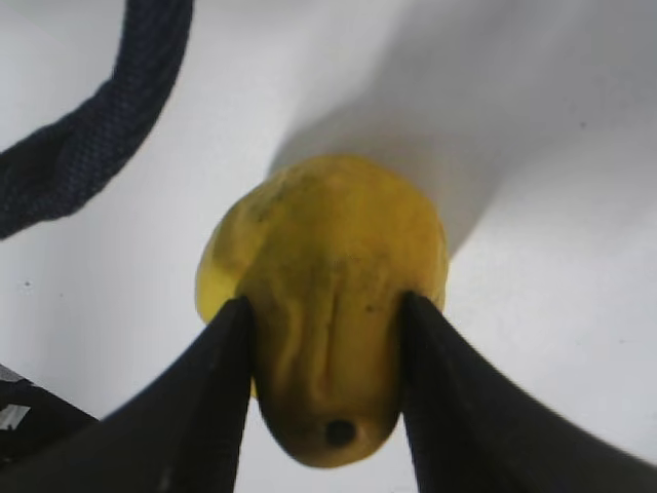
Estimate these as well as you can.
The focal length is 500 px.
Operator: the depth at pixel <63, 248> (centimeters)? Use a full sentence.
Robot: From where the picture was taken, pixel <63, 248> is about 22.4 centimeters away.
Operator: Can you tell how far pixel <396, 147> is from the camera (centimeters)? Use a full sentence.
Robot: The range from the camera to pixel <396, 147> is 15.8 centimeters.
Operator: Compared with pixel <333, 272>, is pixel <241, 43> closer to the camera? Reply YES or NO.
Robot: NO.
